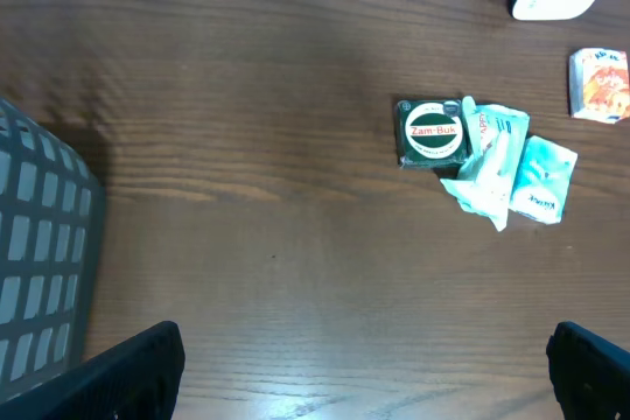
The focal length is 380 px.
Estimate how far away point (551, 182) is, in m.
0.360
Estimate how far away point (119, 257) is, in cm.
34.0
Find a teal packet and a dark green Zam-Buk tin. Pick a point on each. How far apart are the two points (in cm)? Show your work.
Teal packet: pixel (547, 165), depth ≈ 36.3 cm
Dark green Zam-Buk tin: pixel (433, 144), depth ≈ 36.0 cm
Difference across the image ≈ 11.2 cm
Depth difference = 36.3 − 36.0 = 0.3 cm
Distance = √(difference across the image² + depth difference²) = √(11.2² + 0.3²) = 11.2 cm
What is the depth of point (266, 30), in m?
0.390
